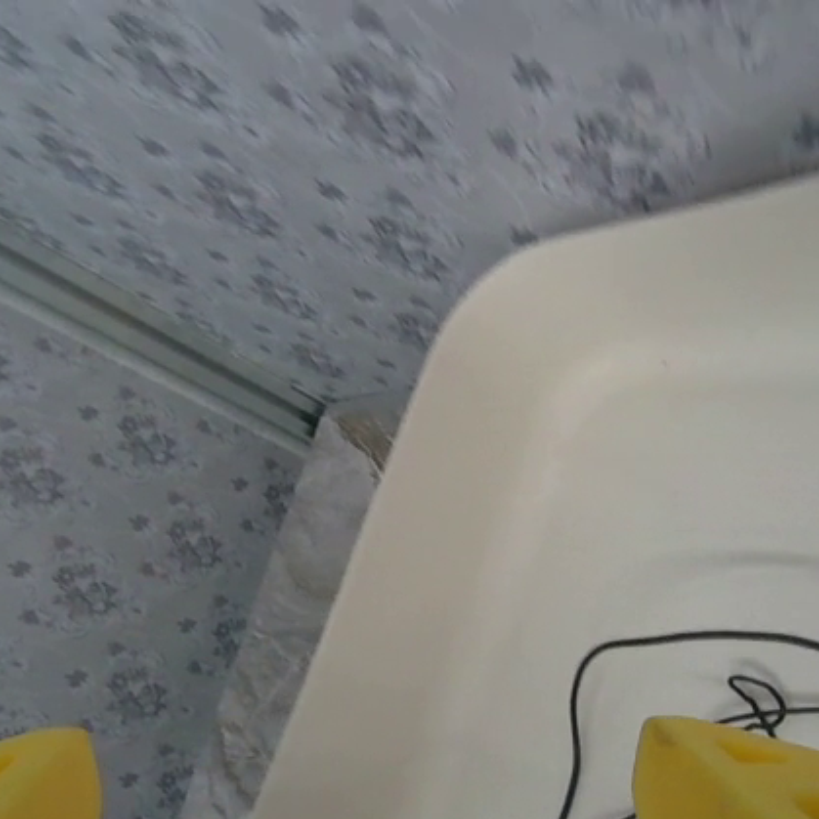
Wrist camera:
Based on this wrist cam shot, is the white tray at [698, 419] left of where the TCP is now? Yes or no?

No.

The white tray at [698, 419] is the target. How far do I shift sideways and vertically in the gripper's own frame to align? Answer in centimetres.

Right by 13.8 cm, down by 4.0 cm.

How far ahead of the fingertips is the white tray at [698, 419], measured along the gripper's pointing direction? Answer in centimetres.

~21.6 cm.

